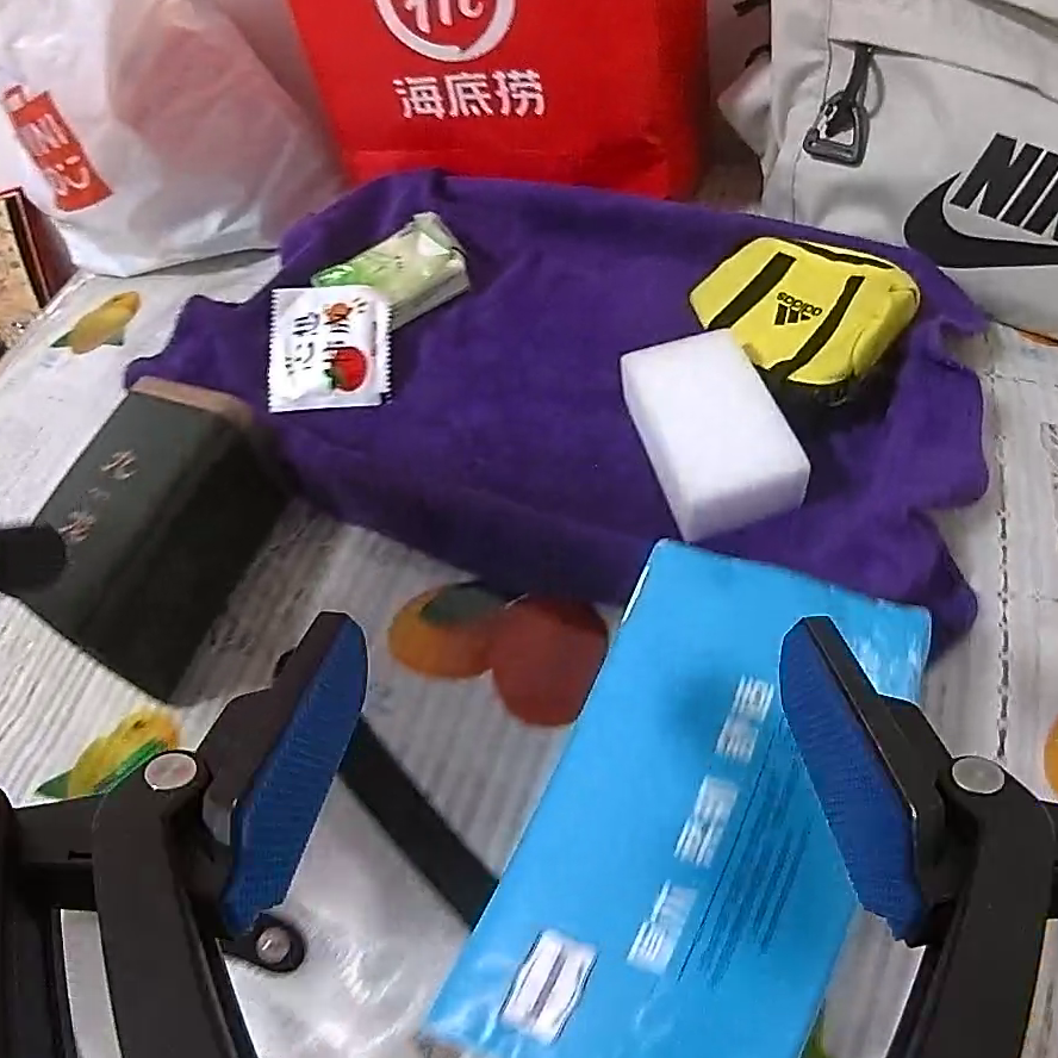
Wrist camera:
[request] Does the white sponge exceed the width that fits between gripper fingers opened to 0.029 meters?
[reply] Yes.
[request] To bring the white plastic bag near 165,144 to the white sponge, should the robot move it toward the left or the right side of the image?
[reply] right
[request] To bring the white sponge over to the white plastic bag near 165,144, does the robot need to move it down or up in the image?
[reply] up
